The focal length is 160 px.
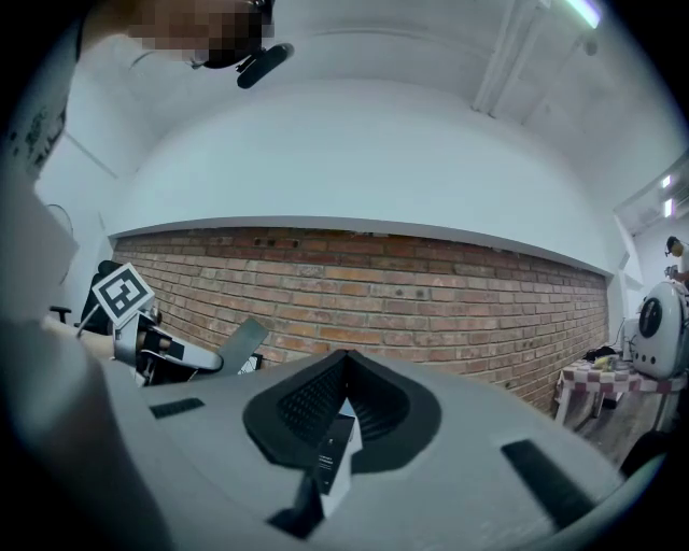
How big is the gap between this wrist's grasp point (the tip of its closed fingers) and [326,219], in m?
0.537

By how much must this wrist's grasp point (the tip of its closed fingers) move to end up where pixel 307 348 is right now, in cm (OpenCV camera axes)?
(-14.2, 23.3, 46.8)

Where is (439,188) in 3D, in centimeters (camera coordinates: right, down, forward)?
(38.7, -34.9, 58.1)

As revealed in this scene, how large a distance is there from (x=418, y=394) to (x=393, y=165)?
0.788m

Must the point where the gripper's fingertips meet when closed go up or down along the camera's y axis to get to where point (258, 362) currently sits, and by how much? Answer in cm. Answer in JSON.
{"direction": "down", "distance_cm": 29.8}

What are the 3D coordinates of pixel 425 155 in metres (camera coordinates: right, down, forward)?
(0.380, -0.565, 0.639)

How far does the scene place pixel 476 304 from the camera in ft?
1.930

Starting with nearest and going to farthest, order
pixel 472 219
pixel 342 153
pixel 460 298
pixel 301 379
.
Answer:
pixel 301 379
pixel 472 219
pixel 460 298
pixel 342 153

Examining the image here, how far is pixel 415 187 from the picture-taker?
1.915 ft

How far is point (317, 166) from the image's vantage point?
25.09 inches

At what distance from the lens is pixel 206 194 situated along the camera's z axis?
65.0 centimetres

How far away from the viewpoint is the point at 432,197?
1.868 ft

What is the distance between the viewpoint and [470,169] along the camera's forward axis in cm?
61.5

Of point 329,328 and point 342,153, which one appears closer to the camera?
point 329,328

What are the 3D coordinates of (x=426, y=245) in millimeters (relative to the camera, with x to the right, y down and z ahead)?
(350, -117, 665)

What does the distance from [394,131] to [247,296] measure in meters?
1.107

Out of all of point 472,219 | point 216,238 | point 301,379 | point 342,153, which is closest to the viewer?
point 301,379

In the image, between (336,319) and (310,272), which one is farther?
(310,272)

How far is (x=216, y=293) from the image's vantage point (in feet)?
2.130

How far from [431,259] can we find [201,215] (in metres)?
1.085

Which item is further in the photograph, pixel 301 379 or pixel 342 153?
pixel 342 153

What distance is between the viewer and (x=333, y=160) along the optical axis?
0.641 meters

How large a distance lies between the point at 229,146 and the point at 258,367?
1270mm

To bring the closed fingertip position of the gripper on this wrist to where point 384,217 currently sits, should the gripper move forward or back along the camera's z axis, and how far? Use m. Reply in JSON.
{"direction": "forward", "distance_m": 0.444}

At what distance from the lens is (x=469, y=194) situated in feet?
1.877

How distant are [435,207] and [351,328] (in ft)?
1.852

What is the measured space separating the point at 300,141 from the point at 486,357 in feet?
4.443
